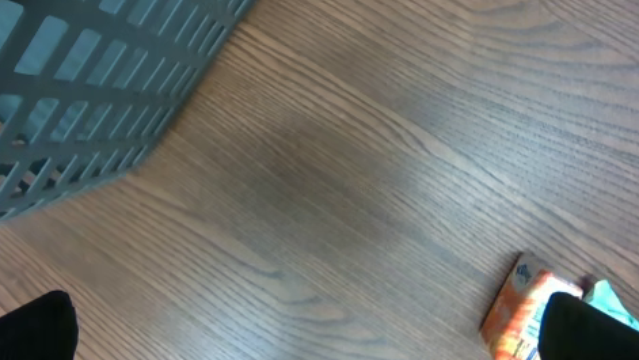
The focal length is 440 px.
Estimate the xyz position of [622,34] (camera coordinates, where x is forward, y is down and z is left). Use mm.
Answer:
(328, -108, -224)

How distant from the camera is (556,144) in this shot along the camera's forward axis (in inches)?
13.40

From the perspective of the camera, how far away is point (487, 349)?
0.360m

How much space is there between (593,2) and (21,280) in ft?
1.798

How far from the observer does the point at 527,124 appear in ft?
1.121

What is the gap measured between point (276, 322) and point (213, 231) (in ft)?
0.310

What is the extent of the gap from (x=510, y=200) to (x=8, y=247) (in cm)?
45.4

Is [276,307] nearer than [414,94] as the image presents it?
No

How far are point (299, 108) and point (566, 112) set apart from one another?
0.206 m

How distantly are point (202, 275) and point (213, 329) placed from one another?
4.9cm

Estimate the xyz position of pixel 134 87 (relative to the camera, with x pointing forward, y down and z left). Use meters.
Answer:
(0.263, -0.056, 0.113)

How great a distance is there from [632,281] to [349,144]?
0.777ft

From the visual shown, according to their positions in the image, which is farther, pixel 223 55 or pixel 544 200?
pixel 223 55

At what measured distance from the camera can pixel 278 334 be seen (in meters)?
0.382

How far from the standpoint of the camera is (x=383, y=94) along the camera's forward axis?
354 millimetres

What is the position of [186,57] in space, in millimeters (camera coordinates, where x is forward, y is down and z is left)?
(306, -87, 95)

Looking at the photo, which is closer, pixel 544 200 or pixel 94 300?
pixel 544 200

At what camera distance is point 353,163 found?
14.23 inches

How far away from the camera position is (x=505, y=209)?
1.145 feet

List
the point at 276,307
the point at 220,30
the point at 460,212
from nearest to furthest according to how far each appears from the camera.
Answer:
the point at 220,30 → the point at 460,212 → the point at 276,307

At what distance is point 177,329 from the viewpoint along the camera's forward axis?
0.394 metres

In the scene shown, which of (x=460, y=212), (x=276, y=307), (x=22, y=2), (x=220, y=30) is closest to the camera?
(x=22, y=2)

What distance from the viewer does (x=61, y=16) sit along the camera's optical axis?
16.2 cm
